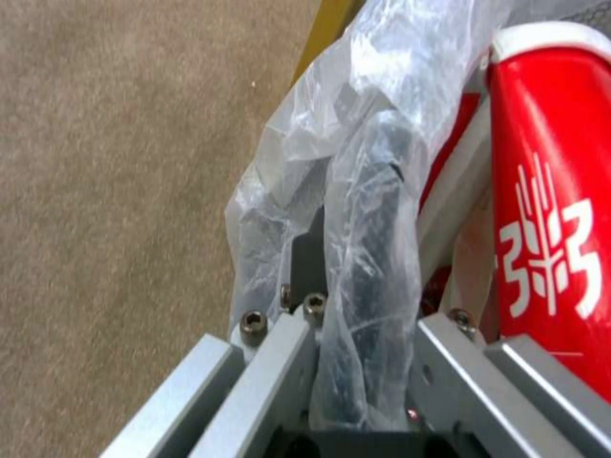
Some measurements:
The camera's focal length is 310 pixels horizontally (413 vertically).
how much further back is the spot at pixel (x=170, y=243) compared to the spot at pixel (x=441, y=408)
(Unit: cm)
29.5 centimeters
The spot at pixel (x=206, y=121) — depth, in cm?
45.0 centimeters
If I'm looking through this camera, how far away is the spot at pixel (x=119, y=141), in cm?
39.3 centimeters
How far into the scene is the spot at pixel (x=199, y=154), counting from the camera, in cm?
42.9 centimeters
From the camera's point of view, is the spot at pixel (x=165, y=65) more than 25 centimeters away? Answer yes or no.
yes
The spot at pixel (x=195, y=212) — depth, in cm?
40.0 centimeters
